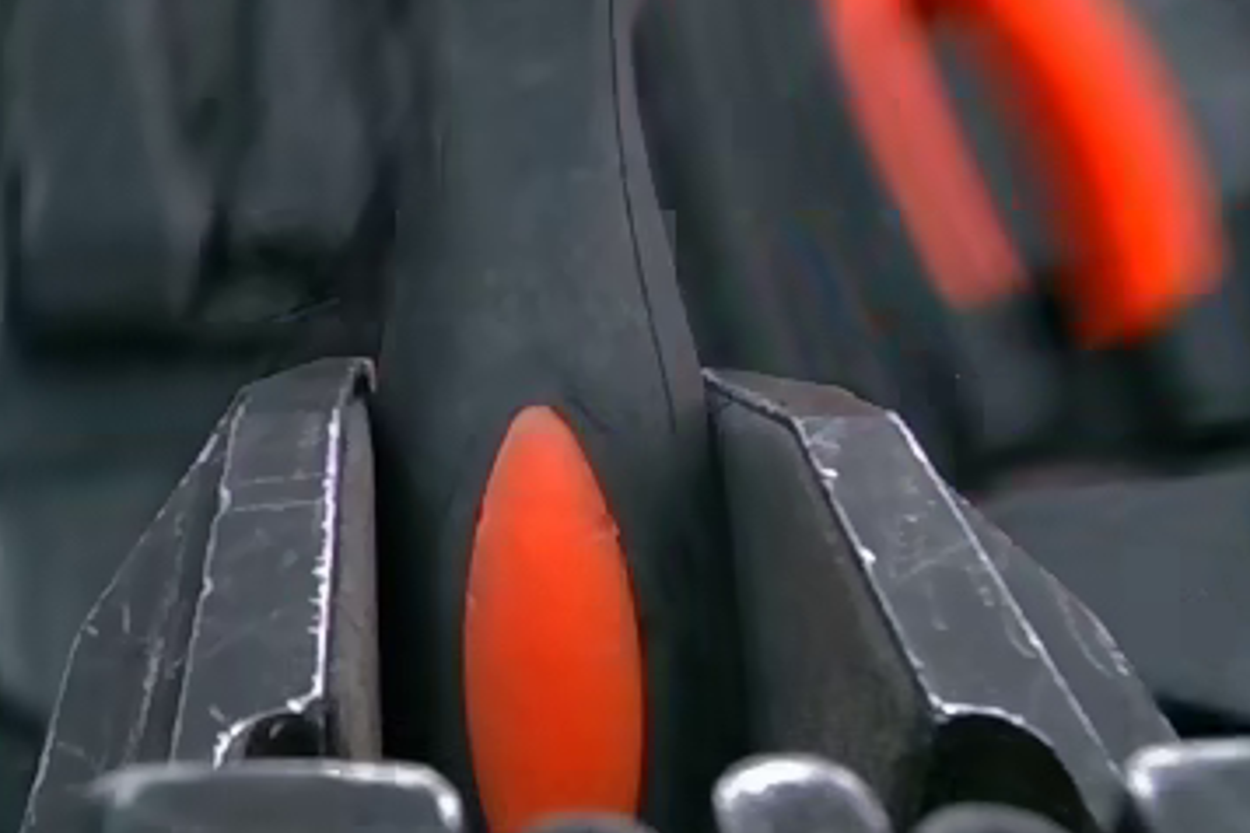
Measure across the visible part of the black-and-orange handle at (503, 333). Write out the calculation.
Real size ~ 1.9 cm
Opposite edges: (383, 346), (683, 316)
Apparent size = sqrt((683 - 383)**2 + (346 - 316)**2) = 301 px
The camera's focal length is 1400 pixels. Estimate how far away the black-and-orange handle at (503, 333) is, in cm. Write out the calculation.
Depth = focal length * real size / apparent size = 1400 * 1.9 / 301 = 8.8 cm
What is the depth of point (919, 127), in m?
0.187
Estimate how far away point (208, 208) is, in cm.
16.6
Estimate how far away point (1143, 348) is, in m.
0.185
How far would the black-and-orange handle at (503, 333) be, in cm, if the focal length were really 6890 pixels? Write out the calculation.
Depth = focal length * real size / apparent size = 6890 * 1.9 / 301 = 43.5 cm
